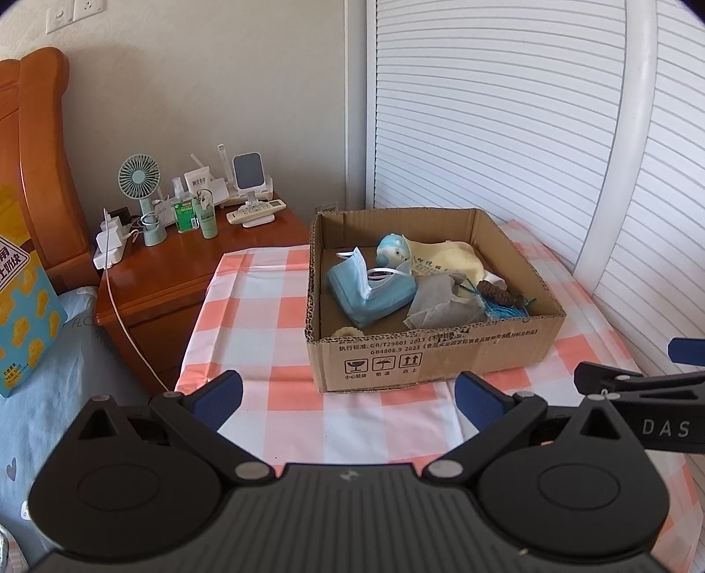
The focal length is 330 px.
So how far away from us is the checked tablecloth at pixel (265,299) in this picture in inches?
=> 16.4
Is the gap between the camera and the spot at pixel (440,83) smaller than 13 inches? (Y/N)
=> N
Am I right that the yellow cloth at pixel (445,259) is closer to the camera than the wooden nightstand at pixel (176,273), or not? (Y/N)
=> Y
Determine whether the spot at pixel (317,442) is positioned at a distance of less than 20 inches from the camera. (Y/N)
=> Y
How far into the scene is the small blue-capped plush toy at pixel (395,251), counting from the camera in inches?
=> 15.8
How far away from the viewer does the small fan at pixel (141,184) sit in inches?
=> 23.0
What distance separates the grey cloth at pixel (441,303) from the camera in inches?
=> 12.8
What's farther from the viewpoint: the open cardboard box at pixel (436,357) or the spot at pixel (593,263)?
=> spot at pixel (593,263)
